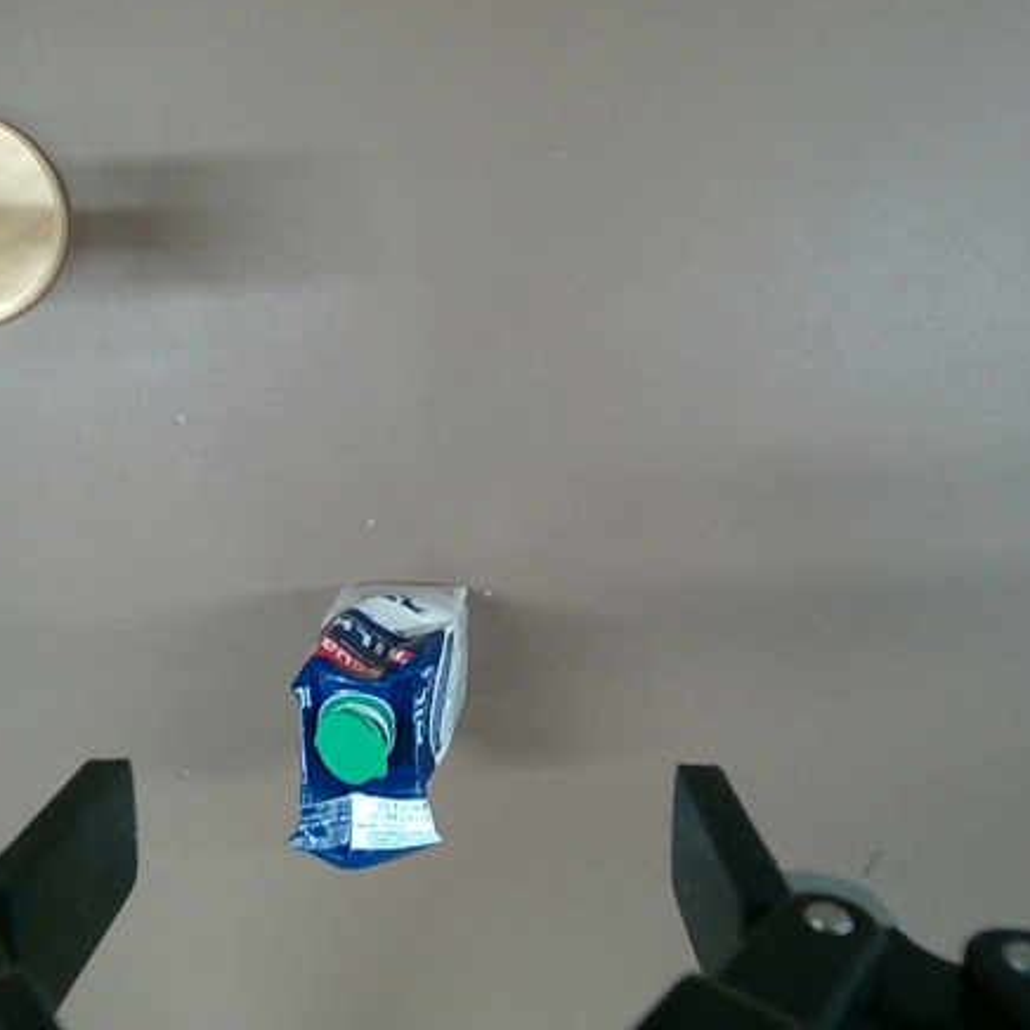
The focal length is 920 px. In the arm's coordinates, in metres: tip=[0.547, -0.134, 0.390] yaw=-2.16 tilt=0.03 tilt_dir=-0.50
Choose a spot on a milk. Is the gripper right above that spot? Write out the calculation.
Milk: at (376, 726)
Spot straight below the gripper: (447, 539)
Offset right in the picture ≈ -0.025 m
Offset up in the picture ≈ -0.051 m
Picture right, in the arm's axes = (cos(yaw), sin(yaw)) = (cos(-2.16), sin(-2.16)) = (-0.556, -0.831)
Picture up, in the arm's axes = (-sin(yaw), cos(yaw)) = (0.831, -0.556)
Move = offset right × picture right + offset up × picture up = -0.025 × (-0.556, -0.831) + (-0.051) × (0.831, -0.556) = (-0.028, 0.049) m
Target = tip + move = (0.547, -0.134) + (-0.028, 0.049) = (0.519, -0.085) m
Length of the move = √((-0.028)² + 0.049²) = 0.056 m
Lined up (within 0.02 m)? 0.056 ≥ 0.02, so no
